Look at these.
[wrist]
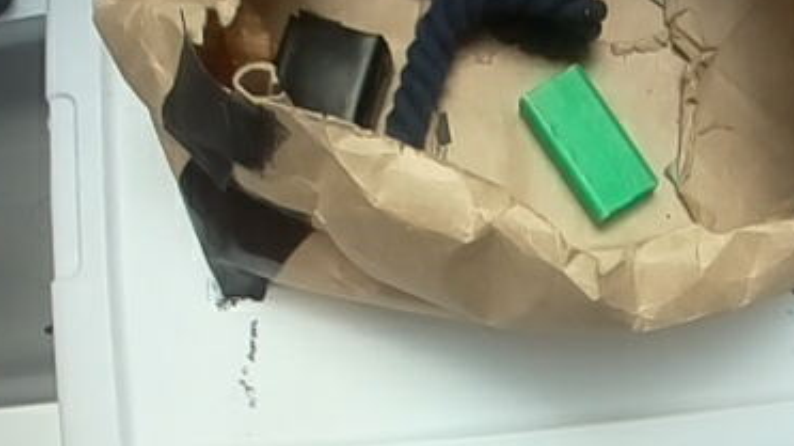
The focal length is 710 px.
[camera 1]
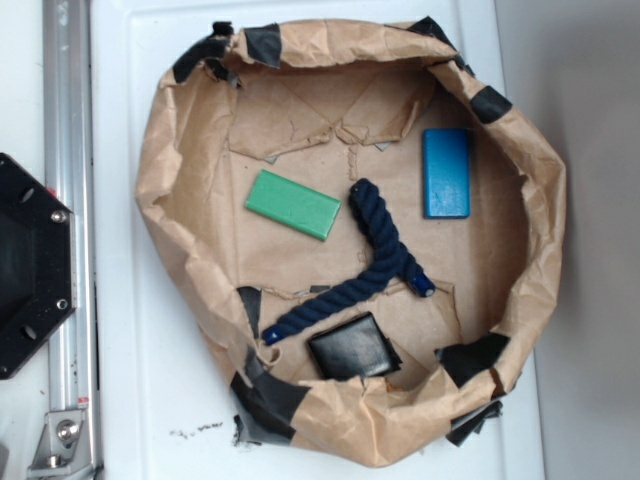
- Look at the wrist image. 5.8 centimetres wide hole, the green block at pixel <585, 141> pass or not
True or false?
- true
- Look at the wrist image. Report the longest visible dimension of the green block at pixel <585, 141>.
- roughly 6.3 centimetres
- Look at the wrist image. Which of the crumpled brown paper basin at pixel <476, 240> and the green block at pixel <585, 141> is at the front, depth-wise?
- the crumpled brown paper basin
